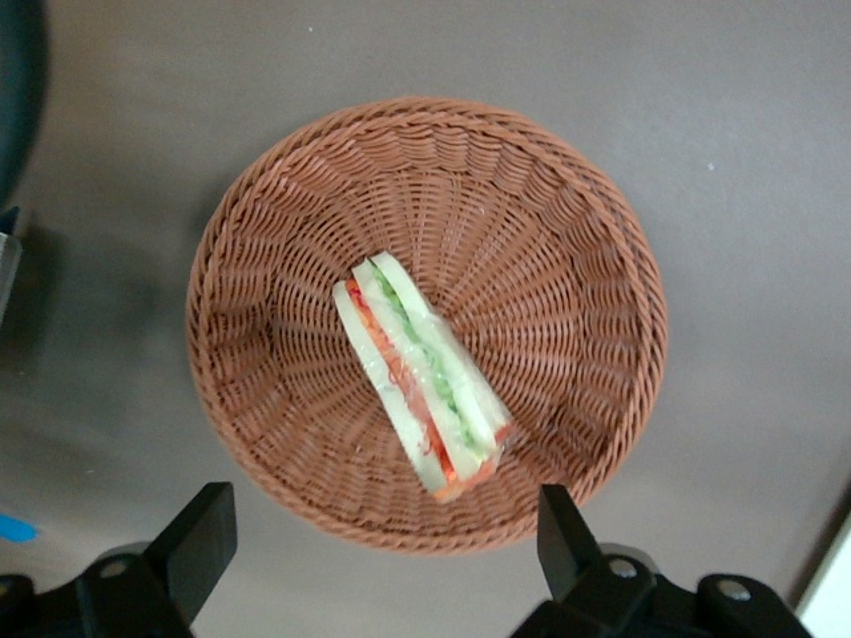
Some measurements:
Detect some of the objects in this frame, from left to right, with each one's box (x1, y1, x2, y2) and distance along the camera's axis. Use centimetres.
- brown wicker basket: [187, 98, 666, 553], 33.2 cm
- wrapped sandwich: [334, 253, 512, 502], 26.2 cm

